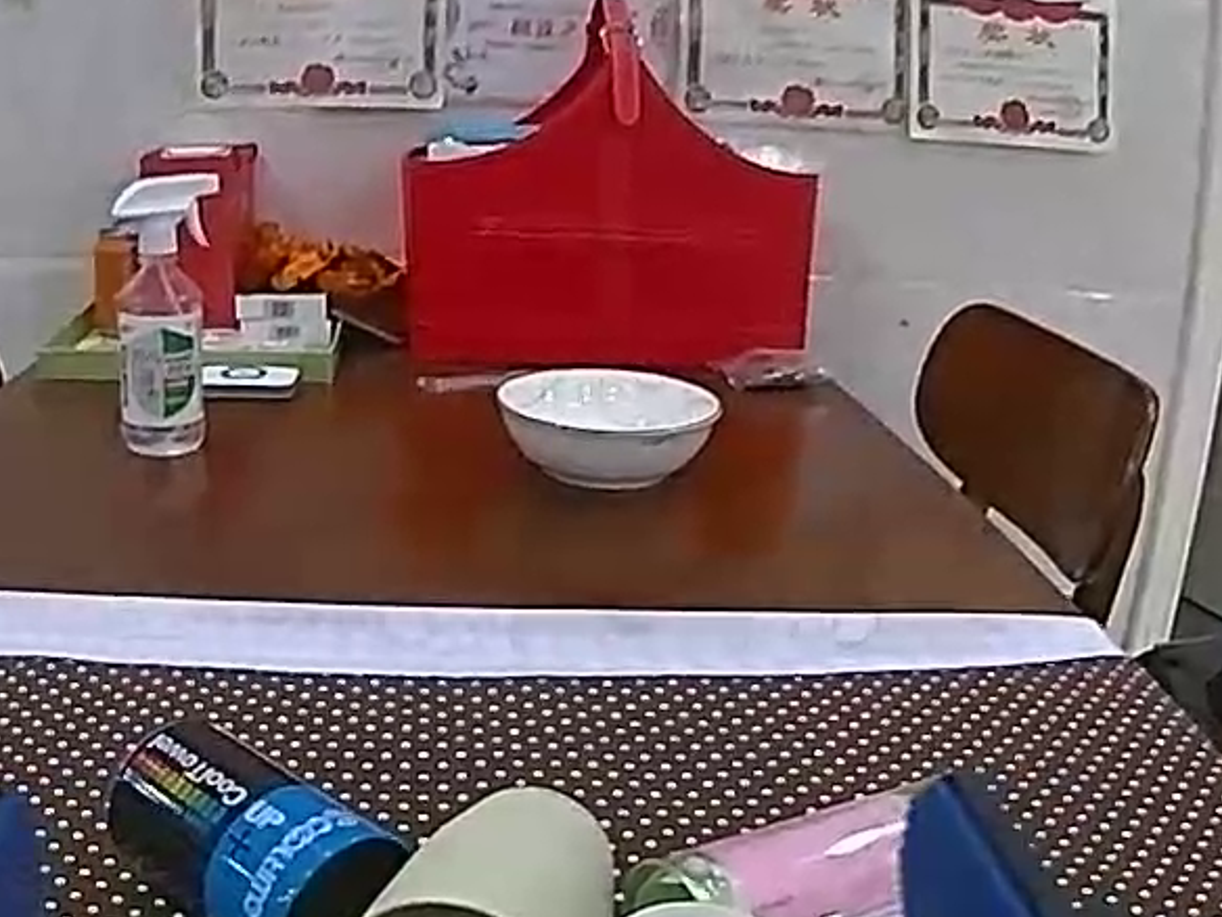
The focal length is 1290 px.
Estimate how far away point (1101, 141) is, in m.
1.437
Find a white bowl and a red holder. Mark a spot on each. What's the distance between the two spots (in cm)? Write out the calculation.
White bowl: pixel (605, 423), depth ~ 99.4 cm
Red holder: pixel (605, 227), depth ~ 125.7 cm
Offset across the image ~ 20.4 cm
Depth offset = 125.7 - 99.4 = 26.3 cm
Straight-line distance = sqrt(offset across the image**2 + depth offset**2) = sqrt(20.4**2 + 26.3**2) = 33.3 cm
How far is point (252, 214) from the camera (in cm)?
141.3
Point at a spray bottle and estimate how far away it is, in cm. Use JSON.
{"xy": [164, 321], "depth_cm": 97.0}
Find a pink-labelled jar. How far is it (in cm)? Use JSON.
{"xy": [812, 876], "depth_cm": 40.3}
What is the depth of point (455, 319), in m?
1.292
